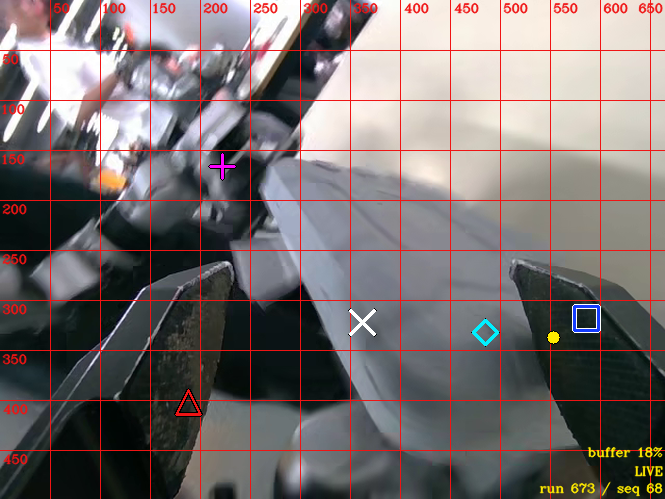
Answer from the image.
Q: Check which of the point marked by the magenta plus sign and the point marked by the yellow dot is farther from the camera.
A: point marked by the magenta plus sign
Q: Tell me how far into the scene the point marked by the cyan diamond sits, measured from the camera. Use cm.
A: 9.1
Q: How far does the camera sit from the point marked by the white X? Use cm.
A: 9.5
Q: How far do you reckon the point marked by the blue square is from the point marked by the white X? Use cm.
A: 4.5
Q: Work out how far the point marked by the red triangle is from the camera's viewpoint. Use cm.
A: 7.2
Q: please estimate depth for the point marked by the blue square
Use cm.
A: 7.1
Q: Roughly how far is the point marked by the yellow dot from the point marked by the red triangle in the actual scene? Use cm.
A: 7.1
